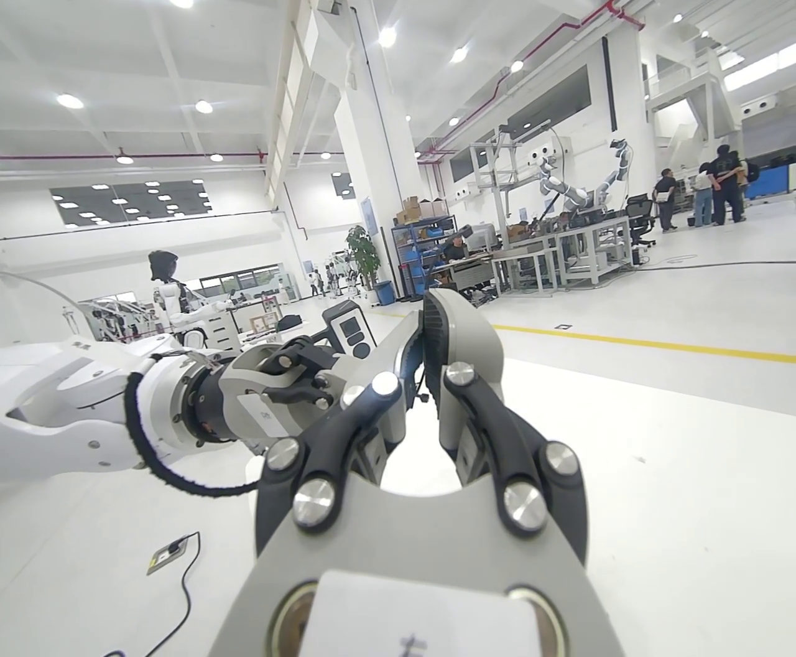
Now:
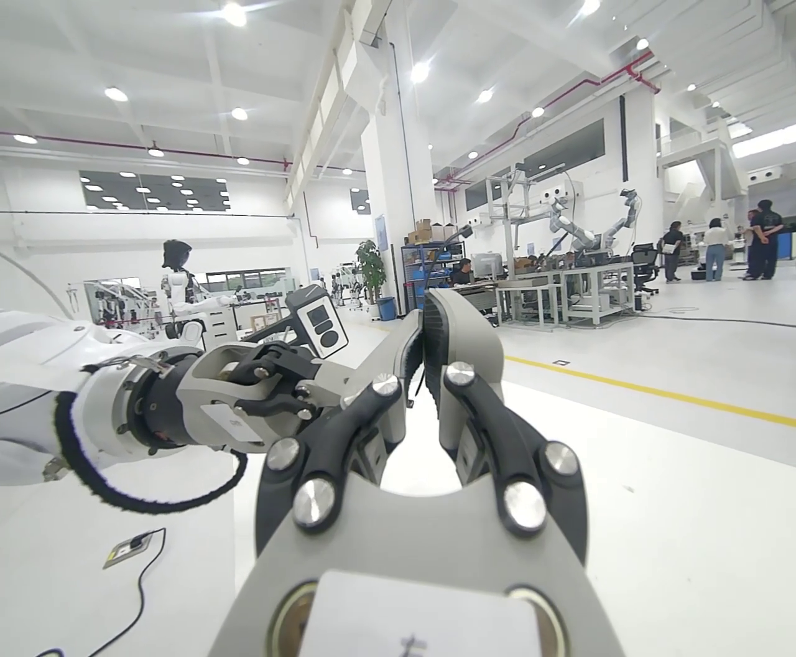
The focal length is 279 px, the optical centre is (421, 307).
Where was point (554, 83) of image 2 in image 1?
[531, 30]
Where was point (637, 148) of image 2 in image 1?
[624, 93]
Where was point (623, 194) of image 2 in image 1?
[613, 145]
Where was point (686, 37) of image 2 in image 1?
out of view
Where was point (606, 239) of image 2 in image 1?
[599, 195]
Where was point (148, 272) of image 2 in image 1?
[141, 285]
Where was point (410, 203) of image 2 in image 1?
[395, 181]
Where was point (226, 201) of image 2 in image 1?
[207, 203]
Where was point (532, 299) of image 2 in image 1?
[528, 266]
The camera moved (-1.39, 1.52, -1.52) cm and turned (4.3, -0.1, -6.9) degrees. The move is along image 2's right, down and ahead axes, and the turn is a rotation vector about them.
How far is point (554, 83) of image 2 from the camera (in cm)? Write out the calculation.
Match in image 1: (531, 30)
Lens distortion: small
Without the rotation = (531, 30) rotated by (-4.3, 0.1, 6.9) degrees = (554, 82)
Disparity in y = 82 − 83 = -1 px, too small to triangulate
Depth ≈ 509.3 cm
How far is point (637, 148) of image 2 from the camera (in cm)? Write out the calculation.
Match in image 1: (624, 93)
Lens distortion: small
Without the rotation = (624, 93) rotated by (-4.3, 0.1, 6.9) degrees = (637, 148)
Disparity in x = 637 − 637 = 0 px, too small to triangulate
Depth ≈ 516.2 cm
